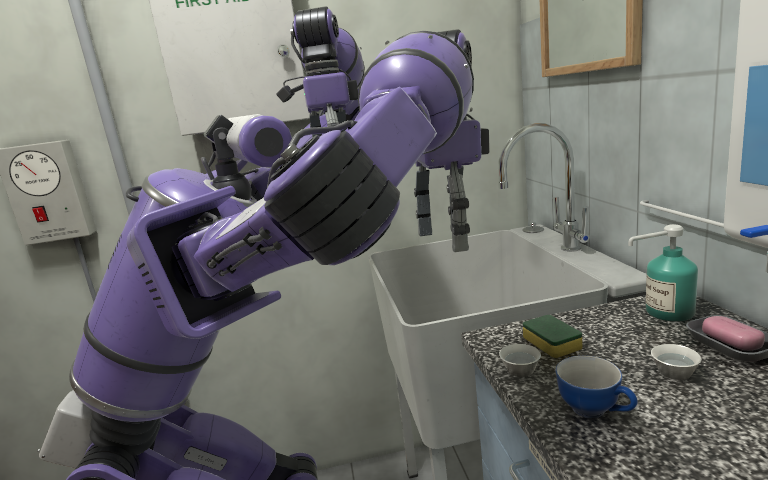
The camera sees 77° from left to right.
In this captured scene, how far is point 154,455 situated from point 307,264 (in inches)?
31.34

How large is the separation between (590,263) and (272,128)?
89.4 centimetres

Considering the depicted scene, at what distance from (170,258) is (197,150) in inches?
32.87

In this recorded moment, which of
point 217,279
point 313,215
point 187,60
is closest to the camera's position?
point 313,215

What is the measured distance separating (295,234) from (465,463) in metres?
1.659

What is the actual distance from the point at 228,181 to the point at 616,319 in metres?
0.781

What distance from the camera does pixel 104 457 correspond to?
2.846 feet

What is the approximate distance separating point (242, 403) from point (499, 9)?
1.592 metres

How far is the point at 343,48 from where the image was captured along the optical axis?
0.951m

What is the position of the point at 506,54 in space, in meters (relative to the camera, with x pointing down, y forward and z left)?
(-0.604, 1.569, -0.399)

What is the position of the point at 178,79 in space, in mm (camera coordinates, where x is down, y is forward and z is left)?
(-428, 1284, 548)

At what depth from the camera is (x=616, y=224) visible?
1230 mm

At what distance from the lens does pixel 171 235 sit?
745 millimetres

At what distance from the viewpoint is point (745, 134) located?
2.099ft

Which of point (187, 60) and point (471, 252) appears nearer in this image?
point (187, 60)

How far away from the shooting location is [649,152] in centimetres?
106.9

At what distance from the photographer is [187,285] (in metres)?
0.729

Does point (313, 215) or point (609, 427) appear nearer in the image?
point (313, 215)

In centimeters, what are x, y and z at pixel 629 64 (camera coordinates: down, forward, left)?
(-38.2, 104.7, -53.4)

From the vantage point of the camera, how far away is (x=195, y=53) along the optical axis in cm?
127.5

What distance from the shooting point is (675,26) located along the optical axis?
0.940 metres

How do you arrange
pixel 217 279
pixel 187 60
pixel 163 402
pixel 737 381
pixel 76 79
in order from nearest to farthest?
pixel 217 279 → pixel 737 381 → pixel 163 402 → pixel 187 60 → pixel 76 79

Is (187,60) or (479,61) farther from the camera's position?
(479,61)
